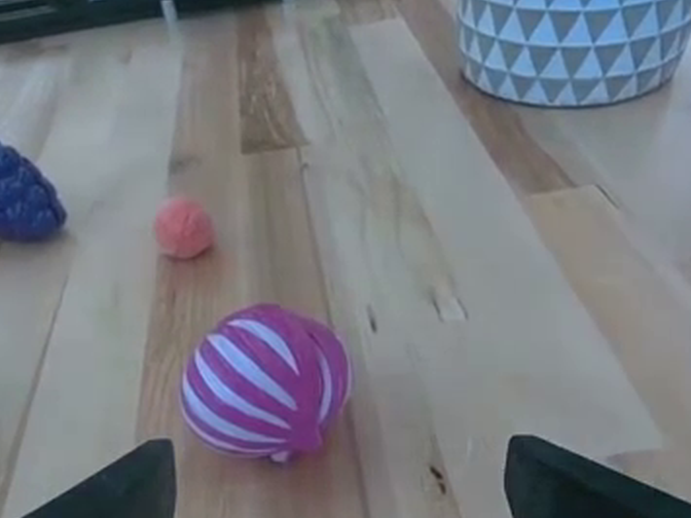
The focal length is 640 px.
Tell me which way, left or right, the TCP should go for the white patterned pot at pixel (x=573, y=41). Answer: The white patterned pot? right.
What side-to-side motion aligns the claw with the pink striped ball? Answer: Just about 1.5 centimeters left.
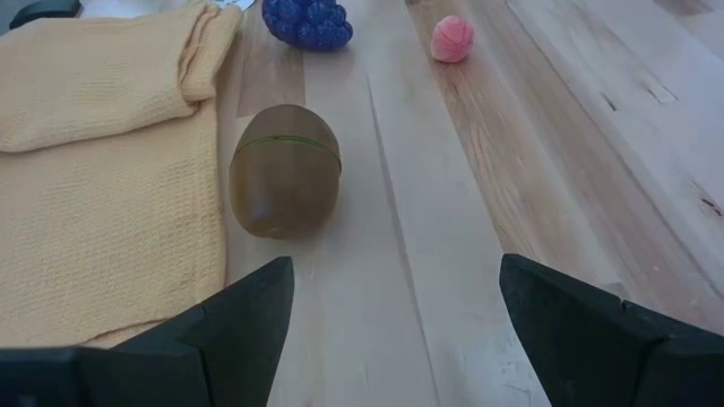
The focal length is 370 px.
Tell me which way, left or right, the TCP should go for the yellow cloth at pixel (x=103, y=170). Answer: The yellow cloth at pixel (x=103, y=170)? left.
